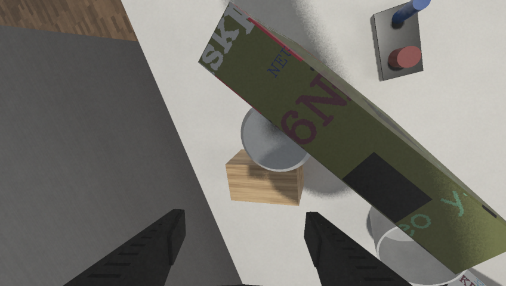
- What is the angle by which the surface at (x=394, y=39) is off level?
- 0°
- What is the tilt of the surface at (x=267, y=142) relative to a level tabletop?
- 0°
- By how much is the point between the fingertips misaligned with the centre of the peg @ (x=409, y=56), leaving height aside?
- 135mm
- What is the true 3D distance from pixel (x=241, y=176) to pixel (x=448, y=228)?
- 225mm
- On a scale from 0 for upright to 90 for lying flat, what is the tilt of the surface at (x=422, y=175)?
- 90°
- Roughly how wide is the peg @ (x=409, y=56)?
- 18mm
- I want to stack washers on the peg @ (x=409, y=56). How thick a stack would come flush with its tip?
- 36mm
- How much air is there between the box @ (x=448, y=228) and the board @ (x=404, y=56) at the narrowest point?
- 23mm
